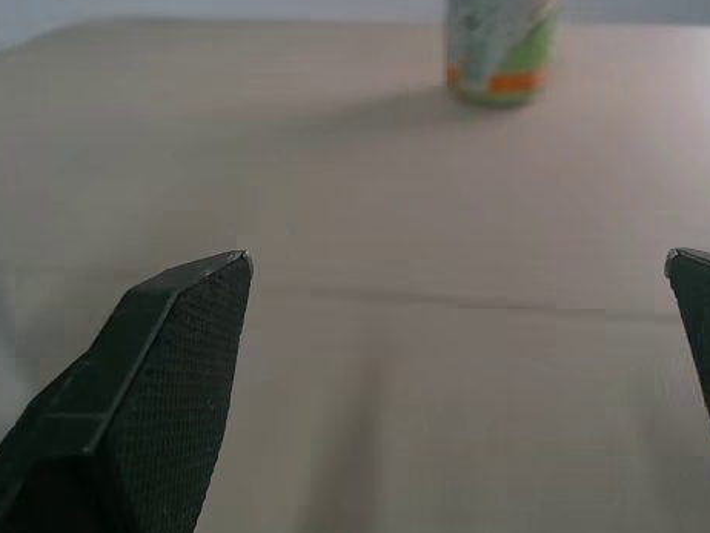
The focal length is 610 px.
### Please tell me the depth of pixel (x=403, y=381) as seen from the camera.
About 18.3 centimetres.

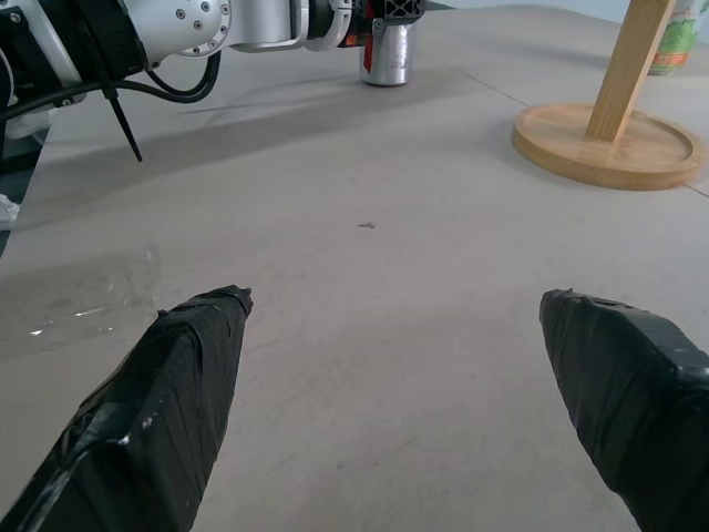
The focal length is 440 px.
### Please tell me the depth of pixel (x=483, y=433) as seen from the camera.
About 14.3 centimetres.

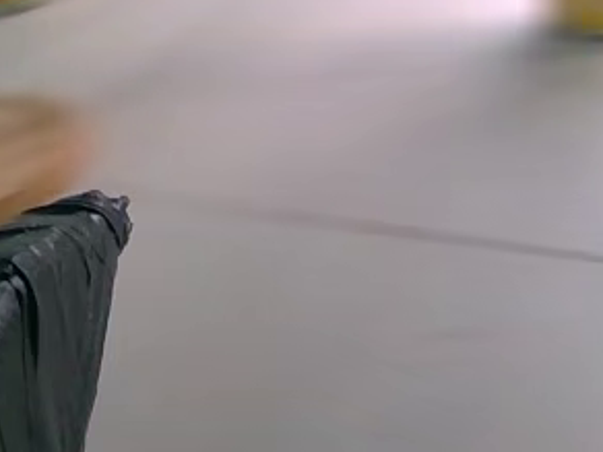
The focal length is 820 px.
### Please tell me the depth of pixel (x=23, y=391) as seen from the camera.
About 7.0 centimetres.

